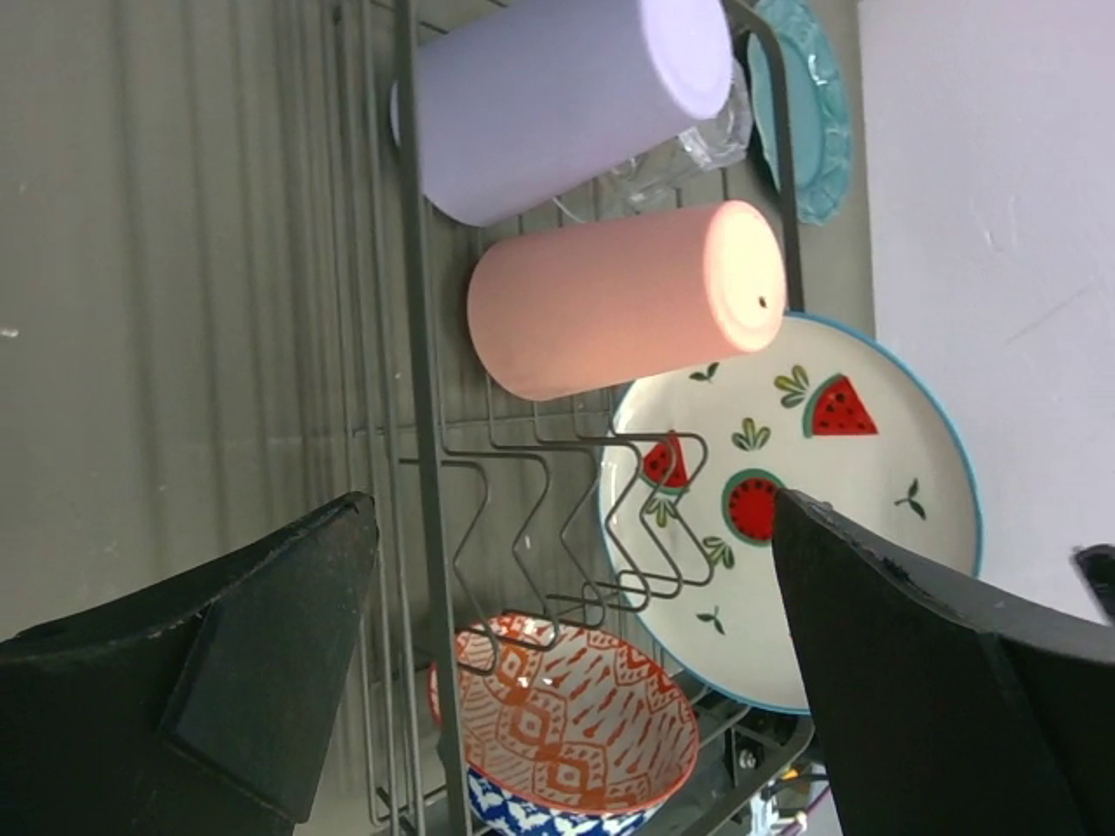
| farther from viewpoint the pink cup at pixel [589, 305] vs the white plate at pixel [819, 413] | the white plate |
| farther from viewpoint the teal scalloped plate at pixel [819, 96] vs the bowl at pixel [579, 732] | the teal scalloped plate |
